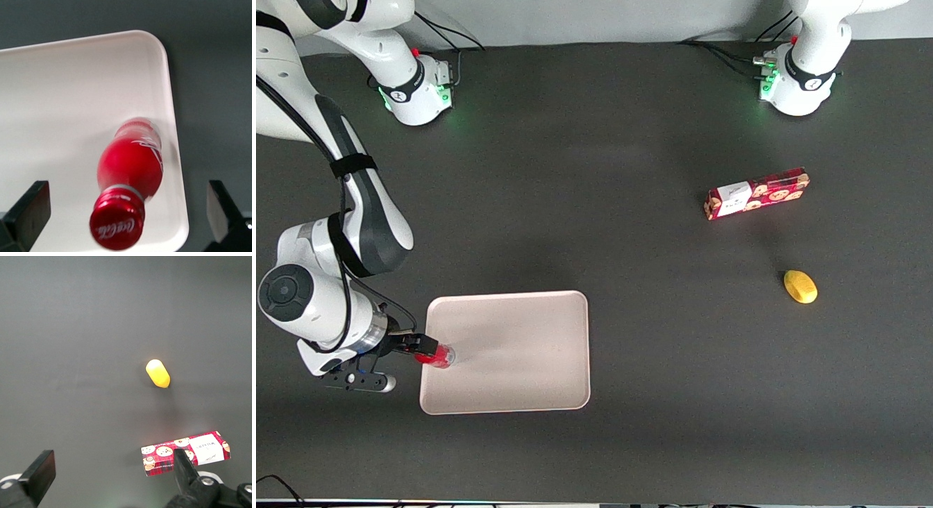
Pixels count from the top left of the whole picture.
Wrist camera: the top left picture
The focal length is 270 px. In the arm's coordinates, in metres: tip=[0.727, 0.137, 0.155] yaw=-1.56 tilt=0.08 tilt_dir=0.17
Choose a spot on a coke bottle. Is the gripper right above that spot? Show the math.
Coke bottle: pixel (126, 176)
Going straight down, the gripper lands at: (126, 185)
Gap right in the image ≈ -0.001 m
Gap up in the image ≈ 0.000 m
Image right, in the arm's axes = (cos(yaw), sin(yaw)) = (cos(-1.56), sin(-1.56)) = (0.011, -1.000)
Image up, in the arm's axes = (-sin(yaw), cos(yaw)) = (1.000, 0.011)
Move = gap right * image right + gap up * image up = -0.001 * (0.011, -1.000) + 0.000 * (1.000, 0.011) = (0.000, 0.001) m
New position = tip + move = (0.727, 0.137) + (0.000, 0.001) = (0.727, 0.138) m
Length of the move = sqrt(0.000^2 + 0.001^2) = 0.001 m
Lined up (within 0.02 m)? 0.001 < 0.02, so yes
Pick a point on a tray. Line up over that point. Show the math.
Tray: pixel (22, 107)
Going straight down, the gripper lands at: (126, 185)
Gap right in the image ≈ -0.137 m
Gap up in the image ≈ 0.030 m
Image right, in the arm's axes = (cos(yaw), sin(yaw)) = (cos(-1.56), sin(-1.56)) = (0.011, -1.000)
Image up, in the arm's axes = (-sin(yaw), cos(yaw)) = (1.000, 0.011)
Move = gap right * image right + gap up * image up = -0.137 * (0.011, -1.000) + 0.030 * (1.000, 0.011) = (0.028, 0.137) m
New position = tip + move = (0.727, 0.137) + (0.028, 0.137) = (0.755, 0.274) m
Length of the move = sqrt(0.028^2 + 0.137^2) = 0.140 m
Lined up already (within 0.02 m)? 0.140 >= 0.02, so no
